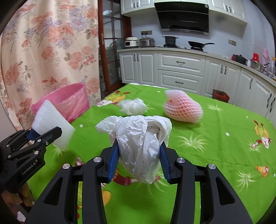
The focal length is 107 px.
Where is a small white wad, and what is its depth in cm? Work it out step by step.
Pixel: (132, 107)
Edges: (120, 107), (146, 106)
Span in pixels = √((146 - 120)² + (107 - 106)²) = 26 px
Actual span ≈ 7.1 cm
Distance = focal length · actual span / span in pixels = 107 · 7.1 / 26 = 29.2 cm
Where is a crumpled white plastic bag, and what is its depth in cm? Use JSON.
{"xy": [138, 144], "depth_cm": 10.0}
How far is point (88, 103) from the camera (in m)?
0.382
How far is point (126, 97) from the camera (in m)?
0.402
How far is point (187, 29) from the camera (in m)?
1.290
